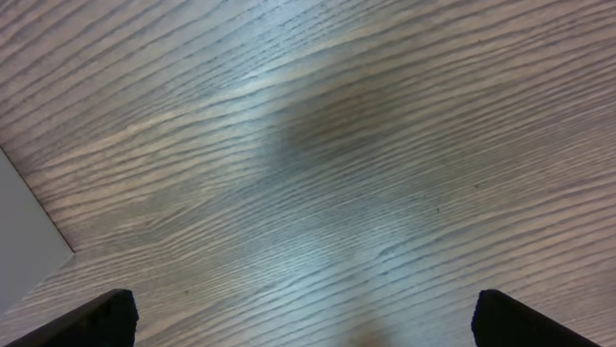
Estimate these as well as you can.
**Give me the range from the camera to pixel 505,21.
Options: 42.5 cm | 23.4 cm**
23.4 cm

**depth from camera for pixel 428,262
Options: 16.0 cm | 53.7 cm | 29.3 cm | 98.5 cm**
29.3 cm

**How far is pixel 505,21 away from pixel 8,132?
Options: 11.1 cm | 24.4 cm | 36.1 cm | 16.5 cm**
36.1 cm

**Estimate how far pixel 372,89 lies from pixel 428,262 in the physical scene.
Options: 29.8 cm | 14.9 cm**
14.9 cm

**Please estimate how far pixel 344,59 lies from pixel 139,150.
Options: 25.4 cm | 16.4 cm**
16.4 cm

**Depth estimate for pixel 88,54, please.
Options: 12.1 cm | 6.1 cm | 24.2 cm**
24.2 cm

**Please tell me the depth of pixel 8,132 as seen from the camera.
Options: 94.8 cm | 61.6 cm | 40.0 cm | 26.0 cm**
26.0 cm

**Could you estimate how far pixel 344,59 is from the camera?
Options: 24.2 cm | 6.5 cm | 46.7 cm | 12.6 cm**
24.2 cm

